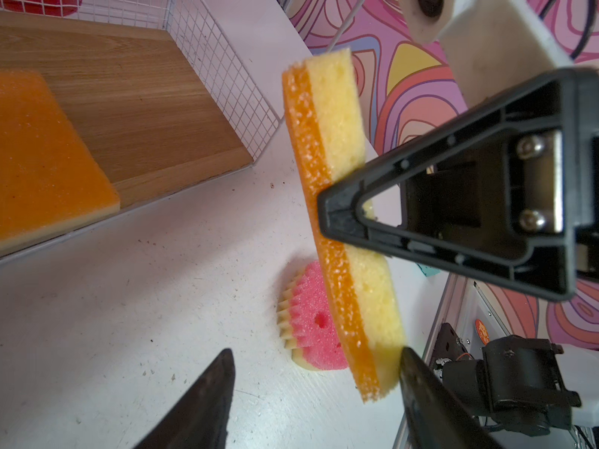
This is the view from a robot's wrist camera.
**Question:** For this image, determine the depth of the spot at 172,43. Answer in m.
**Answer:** About 0.320 meters.

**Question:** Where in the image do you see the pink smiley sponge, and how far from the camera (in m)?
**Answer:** 312,323, 0.248 meters

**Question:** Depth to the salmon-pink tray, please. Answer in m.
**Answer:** I can't spot any salmon-pink tray.

